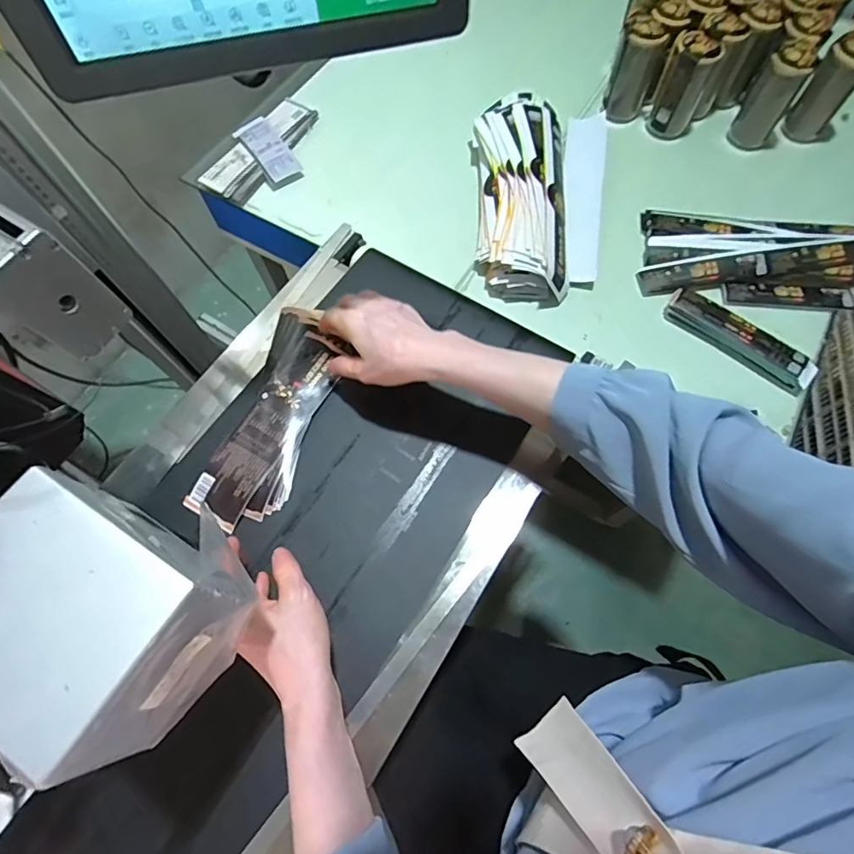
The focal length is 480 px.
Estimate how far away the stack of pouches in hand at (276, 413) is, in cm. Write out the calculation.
Endpoints: (322, 311), (215, 515)
Physical size ~ 25.4 cm
Size in the image = sqrt((322 - 215)**2 + (515 - 311)**2) = 230 px
Depth = focal length * physical size / size in the image = 480 * 25.4 / 230 = 53.0 cm
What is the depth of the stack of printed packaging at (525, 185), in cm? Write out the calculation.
Endpoints: (515, 93), (522, 300)
Physical size ~ 32.3 cm
Size in the image = sqrt((522 - 515)**2 + (300 - 93)**2) = 207 px
Depth = focal length * physical size / size in the image = 480 * 32.3 / 207 = 74.9 cm
